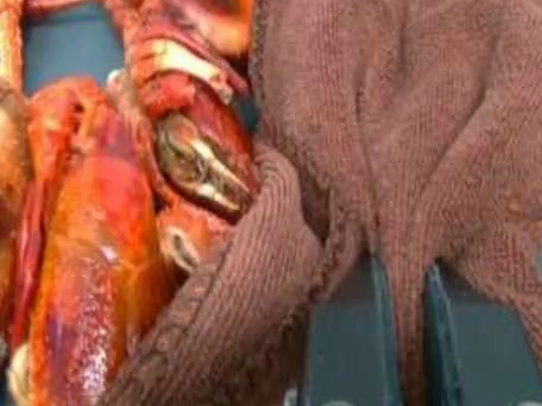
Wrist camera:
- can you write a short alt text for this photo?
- close-up of a gripper at a brown ribbed cloth beside glossy red-orange pieces.
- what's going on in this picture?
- a dark two-fingered gripper is at a bunched-up brown knit cloth, with shiny red-orange pieces that look like cooked shellfish lying to the left.
- Let me check the distance from the surface at <476, 106> to the rust-brown towel located at <447, 65>.
- 0.5 inches
